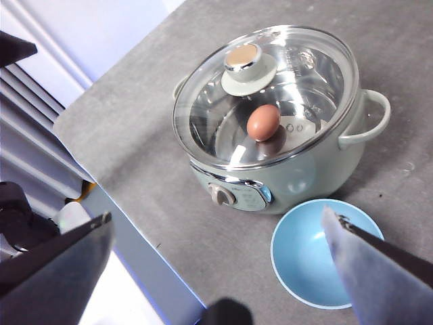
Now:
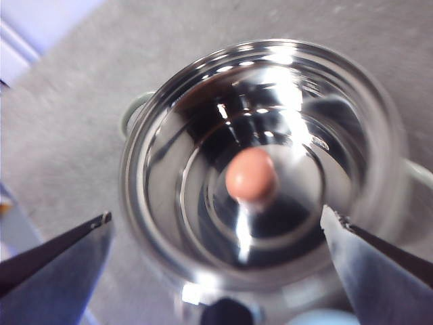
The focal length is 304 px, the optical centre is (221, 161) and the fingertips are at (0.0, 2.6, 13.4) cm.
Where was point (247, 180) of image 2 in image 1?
[261, 124]
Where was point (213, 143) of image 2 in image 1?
[240, 110]
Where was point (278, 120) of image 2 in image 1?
[283, 92]
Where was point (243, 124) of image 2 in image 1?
[260, 97]
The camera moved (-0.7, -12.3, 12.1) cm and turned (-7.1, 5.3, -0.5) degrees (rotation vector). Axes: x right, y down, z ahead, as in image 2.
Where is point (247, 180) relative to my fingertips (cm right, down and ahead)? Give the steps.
Match in image 1: (261, 124)
Lens distortion: small
Without the rotation = (261, 124) rotated by (7.1, -5.3, 0.5) degrees = (234, 86)
Shift in y = 86 − 180 = -94 px
Pixels from centre = 86 − 161 = -75 px
Depth = (focal length × move down − pixels from centre × move ahead) / shift = (304 × (-12.3) − (-75) × 12.1) / (-94) = (-3739.2 − (-907.5)) / (-94) = -2831.7 / (-94) = 30.1 cm
Right of the camera = (x − centre x) × depth / focal length = (247 − 221) × 30.1 / 304 = 2.6 cm
Down from the camera = (y − centre y) × depth / focal length = (180 − 161) × 30.1 / 304 = 1.9 cm
Offset = (right, down, depth) − fingertips = (2.6, 1.9, 30.1) − (0.0, 2.6, 13.4) = (2.6, -0.7, 16.7) cm
If I closed now, would that point be between the fingertips? no
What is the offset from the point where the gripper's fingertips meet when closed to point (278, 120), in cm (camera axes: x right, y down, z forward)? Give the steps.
Match in image 1: (283, 92)
Lens distortion: small
Without the rotation = (283, 92) rotated by (7.1, -5.3, 0.5) degrees = (257, 53)
Shift in y = 53 − 120 = -67 px
Pixels from centre = 53 − 161 = -108 px
Depth = (focal length × move down − pixels from centre × move ahead) / shift = (304 × (-12.3) − (-108) × 12.1) / (-67) = (-3739.2 − (-1306.8)) / (-67) = -2432.4 / (-67) = 36.3 cm
Right of the camera = (x − centre x) × depth / focal length = (278 − 221) × 36.3 / 304 = 6.8 cm
Down from the camera = (y − centre y) × depth / focal length = (120 − 161) × 36.3 / 304 = -4.9 cm
Offset = (right, down, depth) − fingertips = (6.8, -4.9, 36.3) − (0.0, 2.6, 13.4) = (6.8, -7.5, 22.9) cm
If I closed now, would that point be between the fingertips? no
